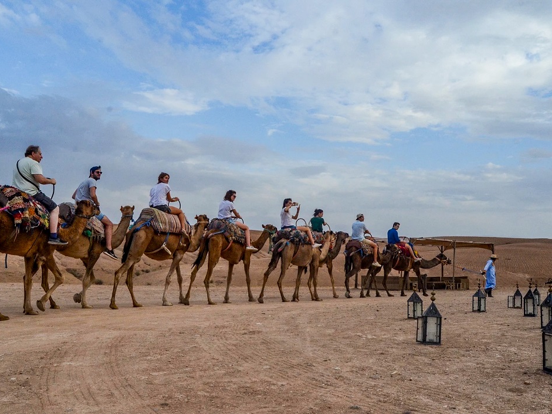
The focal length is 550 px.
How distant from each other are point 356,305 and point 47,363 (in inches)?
465

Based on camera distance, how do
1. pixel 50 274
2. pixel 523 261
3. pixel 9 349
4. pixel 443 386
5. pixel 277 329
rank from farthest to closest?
pixel 523 261
pixel 50 274
pixel 277 329
pixel 9 349
pixel 443 386

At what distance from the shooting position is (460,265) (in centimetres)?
4859

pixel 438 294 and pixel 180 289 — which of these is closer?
pixel 180 289

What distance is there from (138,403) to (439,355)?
4741 millimetres

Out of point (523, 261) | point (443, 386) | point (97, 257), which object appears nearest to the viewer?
point (443, 386)

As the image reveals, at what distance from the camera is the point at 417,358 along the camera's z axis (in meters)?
8.03

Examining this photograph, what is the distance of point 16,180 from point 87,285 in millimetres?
4057

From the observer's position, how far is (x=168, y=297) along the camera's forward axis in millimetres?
20634

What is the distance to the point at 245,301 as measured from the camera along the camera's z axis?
19.3 metres

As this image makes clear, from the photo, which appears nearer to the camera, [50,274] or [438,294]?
[438,294]

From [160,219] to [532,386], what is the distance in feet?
37.6

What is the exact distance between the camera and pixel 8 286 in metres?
23.7

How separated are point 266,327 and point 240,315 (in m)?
2.39

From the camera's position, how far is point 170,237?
1629 centimetres

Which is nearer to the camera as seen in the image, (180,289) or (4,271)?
(180,289)

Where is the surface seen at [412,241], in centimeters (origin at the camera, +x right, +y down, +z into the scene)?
(739, 187, 2993)

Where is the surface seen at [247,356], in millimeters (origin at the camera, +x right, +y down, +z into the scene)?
(-410, 2186, 8038)

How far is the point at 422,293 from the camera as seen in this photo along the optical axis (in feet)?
90.9

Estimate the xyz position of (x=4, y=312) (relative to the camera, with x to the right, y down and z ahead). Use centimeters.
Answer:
(-672, 261, 1366)

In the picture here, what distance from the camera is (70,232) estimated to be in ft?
44.6

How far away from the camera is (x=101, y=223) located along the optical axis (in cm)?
1500

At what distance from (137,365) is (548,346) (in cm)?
534
